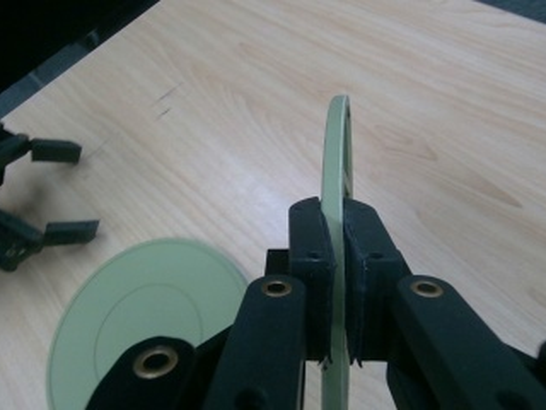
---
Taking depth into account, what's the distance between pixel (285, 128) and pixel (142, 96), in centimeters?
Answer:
17.4
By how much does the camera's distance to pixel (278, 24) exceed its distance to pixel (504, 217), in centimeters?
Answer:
15.7
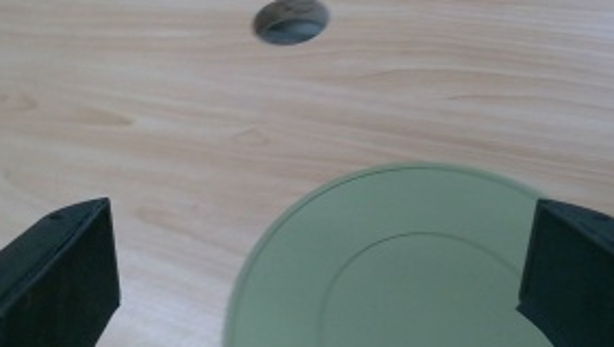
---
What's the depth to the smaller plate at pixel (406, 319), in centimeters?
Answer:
18.0
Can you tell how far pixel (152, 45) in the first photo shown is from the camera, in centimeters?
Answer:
45.3
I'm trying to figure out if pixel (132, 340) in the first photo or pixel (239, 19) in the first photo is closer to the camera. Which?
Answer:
pixel (132, 340) in the first photo
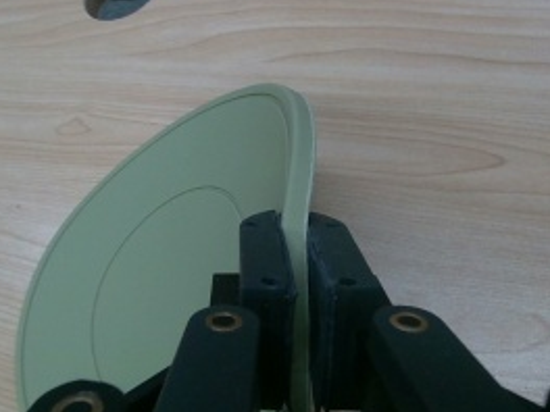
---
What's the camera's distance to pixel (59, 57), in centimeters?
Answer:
25.6
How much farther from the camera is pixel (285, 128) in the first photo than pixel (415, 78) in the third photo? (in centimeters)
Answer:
14.3
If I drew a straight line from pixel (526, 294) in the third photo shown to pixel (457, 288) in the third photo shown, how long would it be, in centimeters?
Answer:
2.2
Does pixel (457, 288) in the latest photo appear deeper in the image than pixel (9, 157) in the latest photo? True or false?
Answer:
False
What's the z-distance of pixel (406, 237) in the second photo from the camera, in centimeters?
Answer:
20.1
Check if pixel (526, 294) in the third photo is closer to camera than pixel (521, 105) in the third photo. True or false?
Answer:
True
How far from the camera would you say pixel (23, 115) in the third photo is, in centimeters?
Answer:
24.1
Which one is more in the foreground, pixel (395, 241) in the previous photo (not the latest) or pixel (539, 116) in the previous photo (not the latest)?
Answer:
pixel (395, 241) in the previous photo (not the latest)
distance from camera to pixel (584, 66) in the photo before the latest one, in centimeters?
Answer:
25.5
